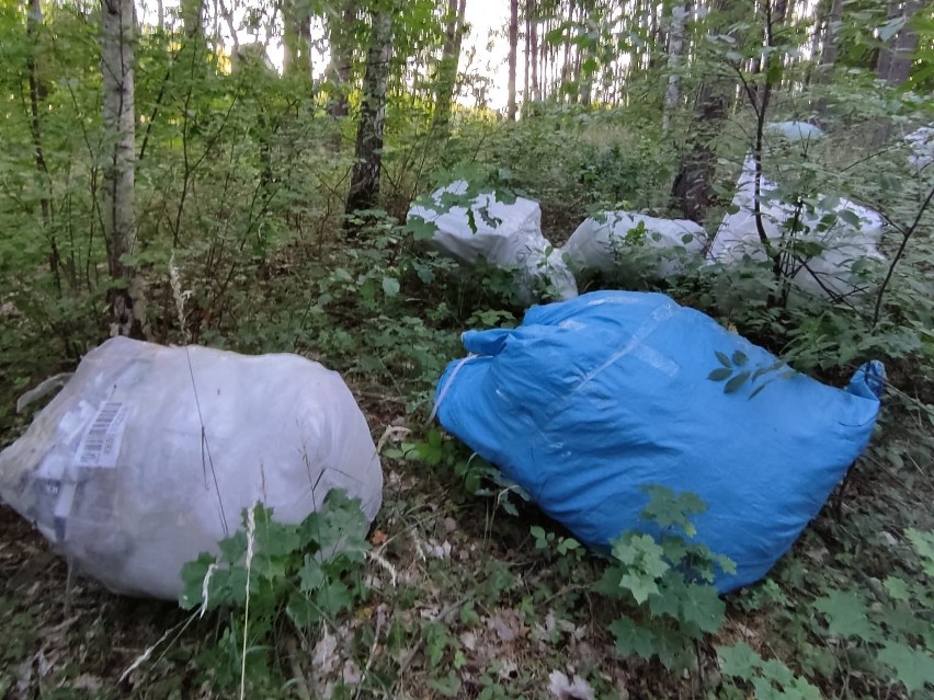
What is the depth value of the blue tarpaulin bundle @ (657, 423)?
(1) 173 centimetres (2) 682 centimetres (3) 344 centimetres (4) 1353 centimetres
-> 1
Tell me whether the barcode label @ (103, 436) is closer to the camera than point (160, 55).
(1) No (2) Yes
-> 2
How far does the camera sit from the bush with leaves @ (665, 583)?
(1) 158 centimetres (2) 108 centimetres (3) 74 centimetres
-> 1
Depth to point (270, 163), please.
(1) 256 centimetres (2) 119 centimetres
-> 1
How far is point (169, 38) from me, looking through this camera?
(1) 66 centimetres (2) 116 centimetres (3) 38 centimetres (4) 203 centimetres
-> 4
